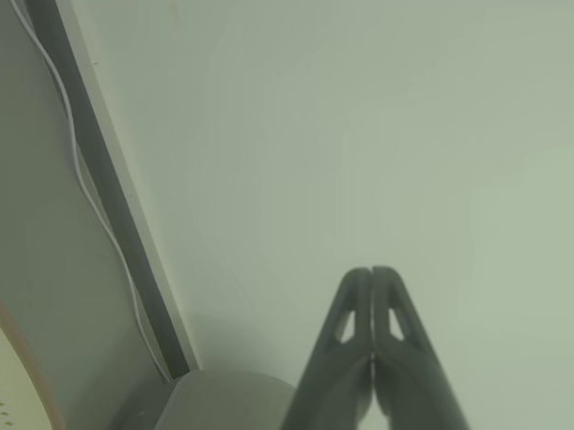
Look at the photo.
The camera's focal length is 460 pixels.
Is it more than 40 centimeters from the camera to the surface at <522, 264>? yes
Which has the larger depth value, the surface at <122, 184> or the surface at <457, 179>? the surface at <122, 184>
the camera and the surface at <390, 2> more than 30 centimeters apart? yes
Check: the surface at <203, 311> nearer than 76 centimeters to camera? no
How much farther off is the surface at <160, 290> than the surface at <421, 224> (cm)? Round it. 18 centimeters
